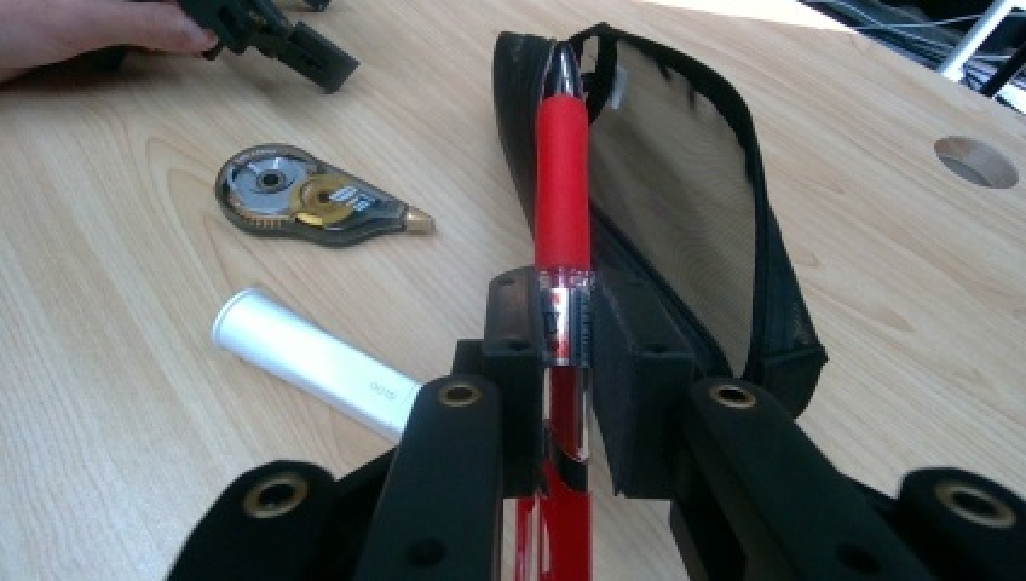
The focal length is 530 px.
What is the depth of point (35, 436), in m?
0.185
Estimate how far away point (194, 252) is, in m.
0.235
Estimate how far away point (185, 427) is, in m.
0.191
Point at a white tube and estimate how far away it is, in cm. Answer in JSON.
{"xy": [262, 332], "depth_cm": 19.3}
